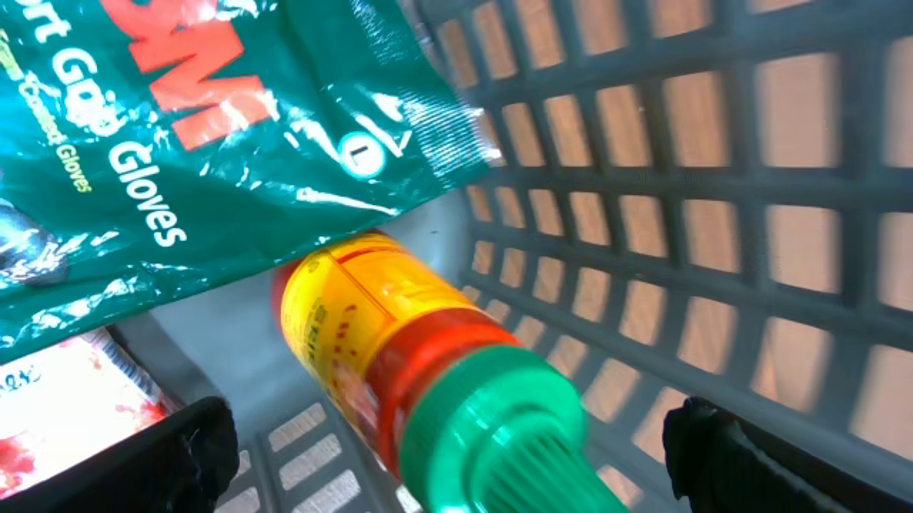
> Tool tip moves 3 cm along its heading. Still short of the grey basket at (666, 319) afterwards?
yes
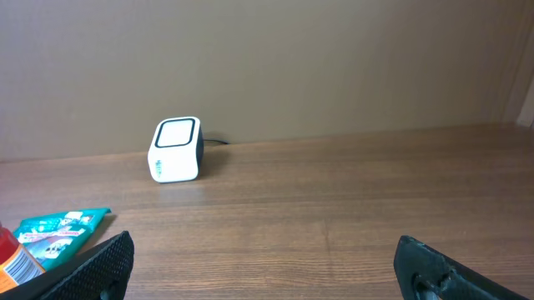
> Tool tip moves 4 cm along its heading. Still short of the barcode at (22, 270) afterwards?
yes
